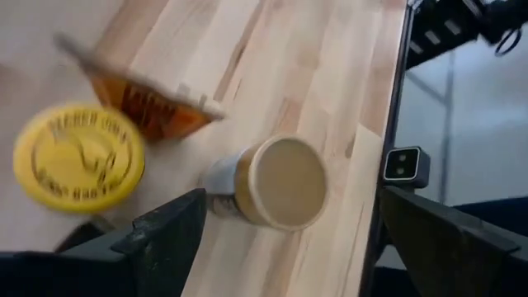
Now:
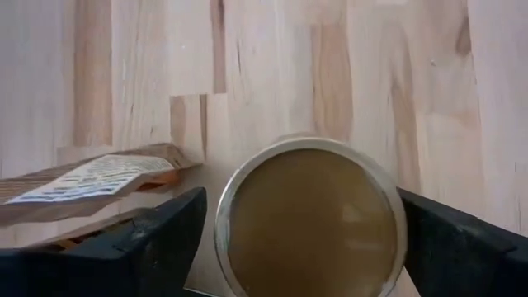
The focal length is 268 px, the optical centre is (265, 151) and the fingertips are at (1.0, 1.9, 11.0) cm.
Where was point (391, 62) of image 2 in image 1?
[315, 145]
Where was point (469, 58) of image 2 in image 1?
[349, 160]
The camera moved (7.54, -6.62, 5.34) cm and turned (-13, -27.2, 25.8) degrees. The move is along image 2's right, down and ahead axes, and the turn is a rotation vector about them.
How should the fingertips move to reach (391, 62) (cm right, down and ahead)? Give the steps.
Match in image 1: (315, 145)
Lens distortion: small
With the camera's turn undone = (315, 145) rotated by (13, 27.2, -25.8) degrees = (447, 13)
Parallax in x = 447 − 391 = 56 px
Pixels from centre = 447 − 265 = 182 px
Depth = (focal length × move right − pixels from centre × move ahead) / parallax = (268 × 7.54 − 182 × 5.34) / 56 = (2020.72 − 971.88) / 56 = 1048.84 / 56 = 18.7 cm
Right of the camera = (x − centre x) × depth / focal length = (391 − 265) × 18.7 / 268 = 8.8 cm
Down from the camera = (y − centre y) × depth / focal length = (62 − 151) × 18.7 / 268 = -6.2 cm
From the fingertips = (right, down, depth) − fingertips = (8.8, -6.2, 18.7) − (1.0, 1.9, 11.0) = (7.8, -8.1, 7.7) cm
Between the fingers? no
